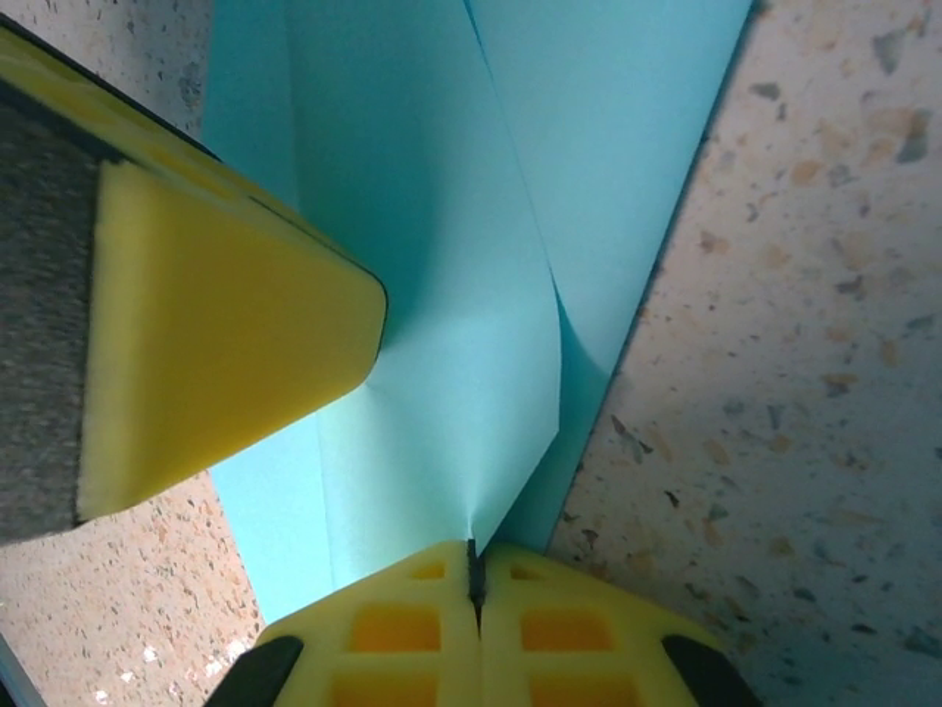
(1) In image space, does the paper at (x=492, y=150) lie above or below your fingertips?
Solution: above
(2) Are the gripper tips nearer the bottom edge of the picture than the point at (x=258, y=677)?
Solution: no
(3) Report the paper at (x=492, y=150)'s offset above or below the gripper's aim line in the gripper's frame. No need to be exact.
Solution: up: 6 centimetres
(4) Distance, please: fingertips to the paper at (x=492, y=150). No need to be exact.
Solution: ~6 centimetres
